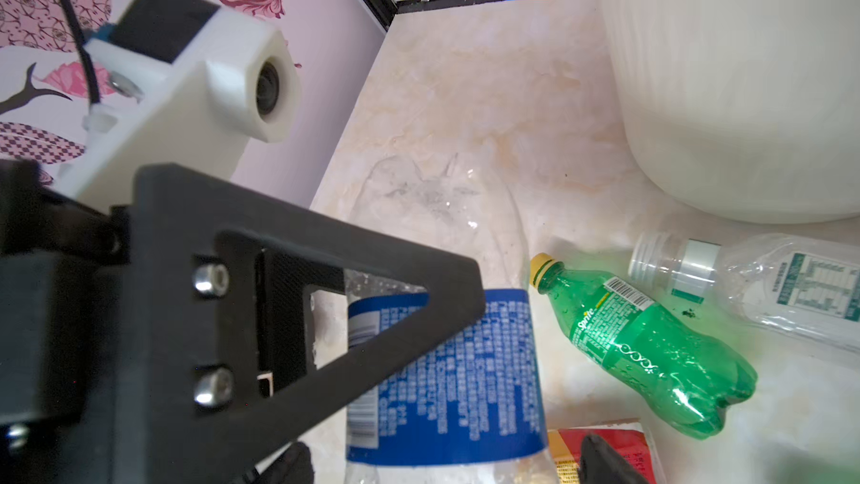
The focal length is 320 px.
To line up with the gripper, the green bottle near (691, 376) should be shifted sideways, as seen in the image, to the left.
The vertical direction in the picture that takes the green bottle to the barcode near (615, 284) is up.
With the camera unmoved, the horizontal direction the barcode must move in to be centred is left.
